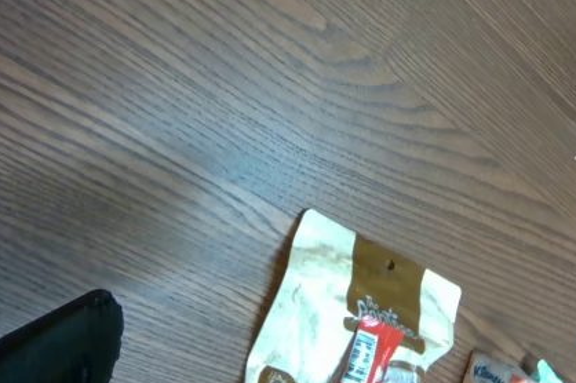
Q: Tell me the sideways distance I'd have to cover to line up with the beige snack bag at (350, 280).
A: right: 0.1 centimeters
Q: How far ahead of the fingertips is the beige snack bag at (350, 280), measured along the gripper's pointing direction?
(1) 9.4 centimeters
(2) 15.1 centimeters
(3) 3.7 centimeters
(4) 5.9 centimeters
A: (2) 15.1 centimeters
